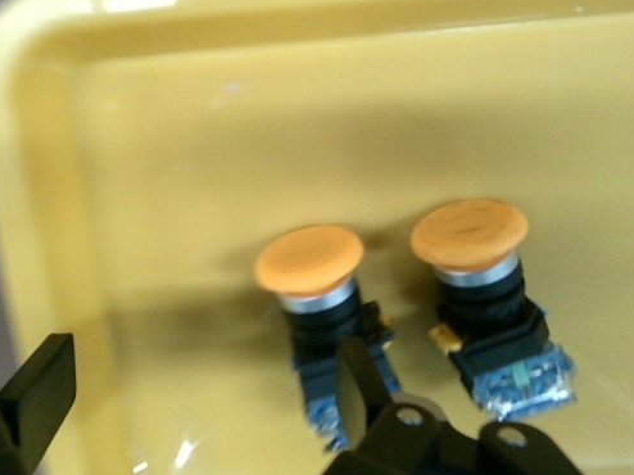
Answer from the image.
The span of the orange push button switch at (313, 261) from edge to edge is 0.038 m.
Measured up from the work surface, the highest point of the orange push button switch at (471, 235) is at 0.029 m.
